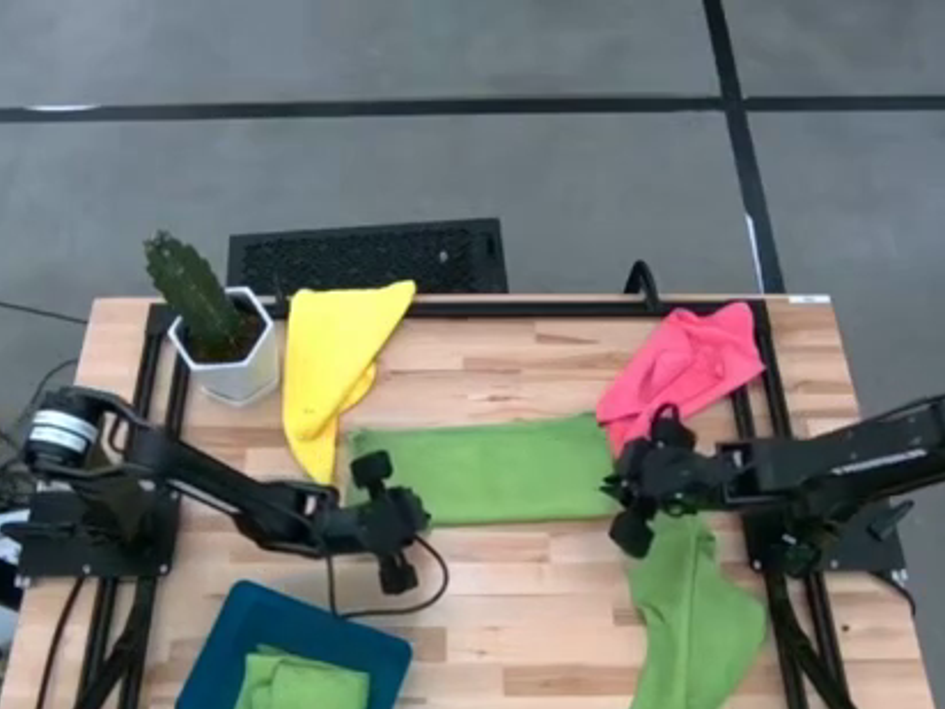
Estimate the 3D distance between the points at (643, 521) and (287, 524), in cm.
44.1
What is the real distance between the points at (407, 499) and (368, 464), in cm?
9.5
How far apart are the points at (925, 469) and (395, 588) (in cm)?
62.5
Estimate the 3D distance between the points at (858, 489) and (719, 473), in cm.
17.6
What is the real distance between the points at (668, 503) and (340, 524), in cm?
41.0
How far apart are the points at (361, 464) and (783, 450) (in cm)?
51.7
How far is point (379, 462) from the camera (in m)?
0.96
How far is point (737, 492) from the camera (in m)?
0.82
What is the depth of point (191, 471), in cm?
72.7
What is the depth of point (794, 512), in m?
0.90
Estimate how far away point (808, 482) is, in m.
0.79
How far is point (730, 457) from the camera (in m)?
0.84
